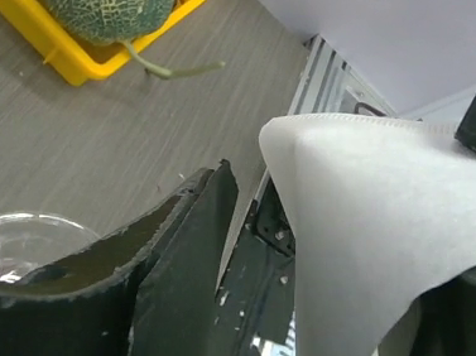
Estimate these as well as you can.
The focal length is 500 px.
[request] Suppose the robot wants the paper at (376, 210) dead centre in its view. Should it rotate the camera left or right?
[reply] right
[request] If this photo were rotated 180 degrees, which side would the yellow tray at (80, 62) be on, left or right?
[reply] right
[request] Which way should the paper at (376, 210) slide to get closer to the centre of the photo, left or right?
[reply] left
